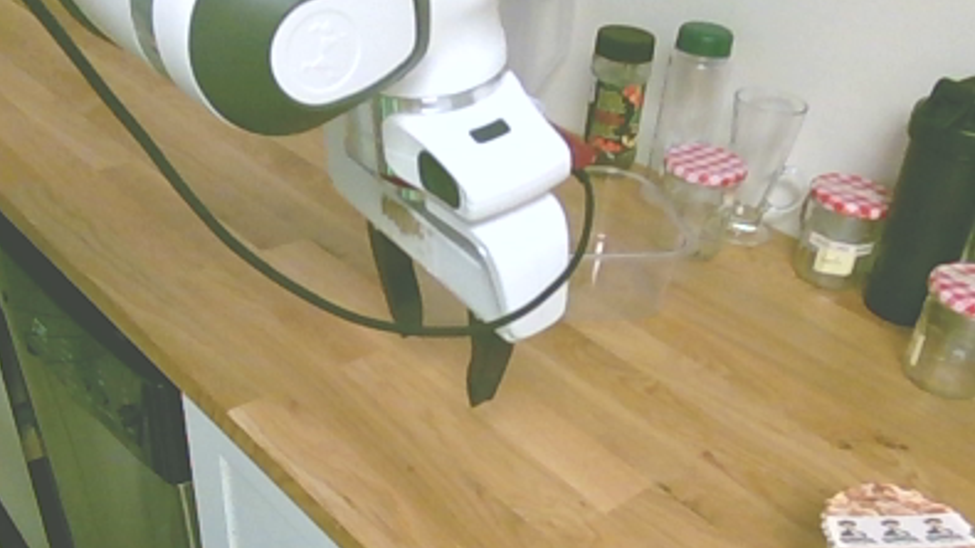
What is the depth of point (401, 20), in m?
0.404
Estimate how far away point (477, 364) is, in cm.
58.8
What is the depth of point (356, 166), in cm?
58.5
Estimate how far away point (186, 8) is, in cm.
37.5
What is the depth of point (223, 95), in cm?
38.9
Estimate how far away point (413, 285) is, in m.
0.650
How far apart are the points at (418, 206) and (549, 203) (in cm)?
9.0
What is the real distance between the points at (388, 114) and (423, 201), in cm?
7.0
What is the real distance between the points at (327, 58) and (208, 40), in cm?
4.6
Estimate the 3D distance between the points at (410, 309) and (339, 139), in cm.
12.7
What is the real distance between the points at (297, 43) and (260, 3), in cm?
2.0
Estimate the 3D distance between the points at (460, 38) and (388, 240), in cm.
17.9
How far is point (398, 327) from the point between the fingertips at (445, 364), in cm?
4.3
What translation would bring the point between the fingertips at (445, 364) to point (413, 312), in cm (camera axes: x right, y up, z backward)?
-2.3, 3.6, -1.0
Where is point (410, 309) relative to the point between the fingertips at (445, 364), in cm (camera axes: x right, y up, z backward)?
-2.4, 3.8, -0.7
